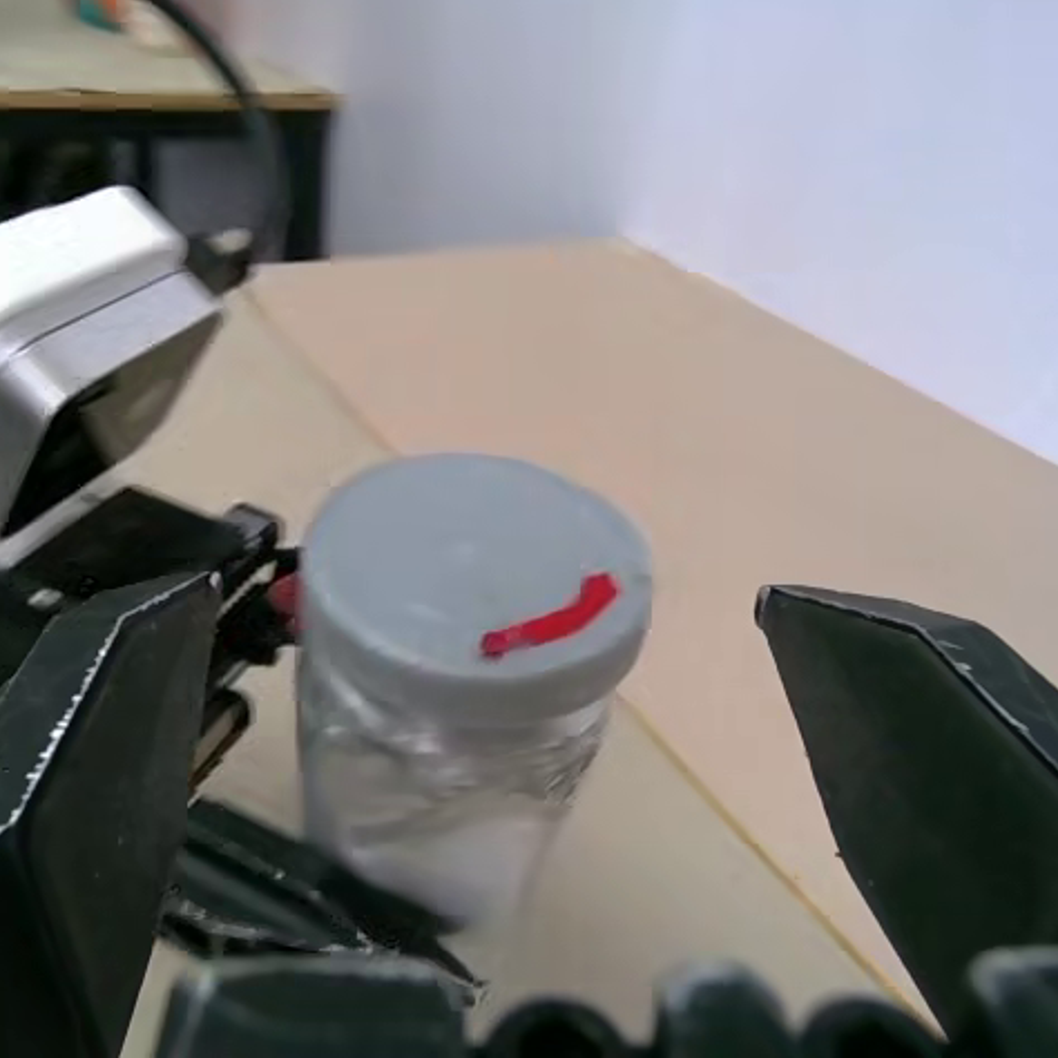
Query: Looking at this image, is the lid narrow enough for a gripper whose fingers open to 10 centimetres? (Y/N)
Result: Y
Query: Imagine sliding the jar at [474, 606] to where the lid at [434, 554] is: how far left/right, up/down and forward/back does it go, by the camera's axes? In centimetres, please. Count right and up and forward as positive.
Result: (-0.5, +0.7, +0.7)
